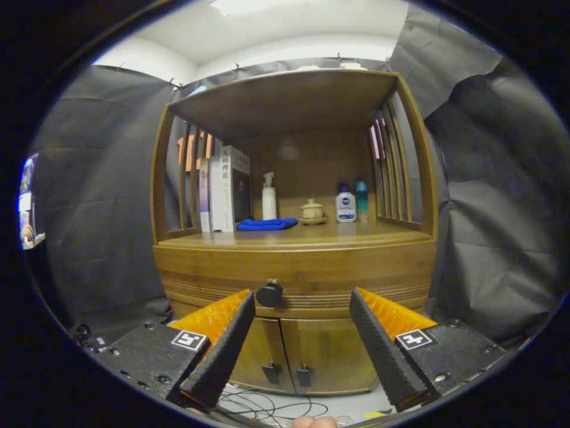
(1) farther from camera: the spot at pixel x=243, y=245 than the point at x=345, y=202?
Solution: no
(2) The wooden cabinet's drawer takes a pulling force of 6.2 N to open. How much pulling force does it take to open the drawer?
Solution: 6.2 N
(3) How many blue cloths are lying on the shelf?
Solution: There is one blue cloth.
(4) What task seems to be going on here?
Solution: Possibly reaching for the drawer knob to open it
(5) camera-to-spot at pixel x=440, y=175 minus camera-to-spot at pixel x=272, y=229?
Solution: 6.8 inches
(6) Which is nearer in depth, the spot at pixel x=289, y=129 or the spot at pixel x=162, y=232?
Solution: the spot at pixel x=162, y=232
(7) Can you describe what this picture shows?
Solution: A two-jawed gripper is held in front of a wooden cabinet whose open shelf holds books, bottles, a blue cloth and a small lidded pot.
(8) So is the spot at pixel x=284, y=182 further from the camera than 30 inches, would you say?
Solution: no
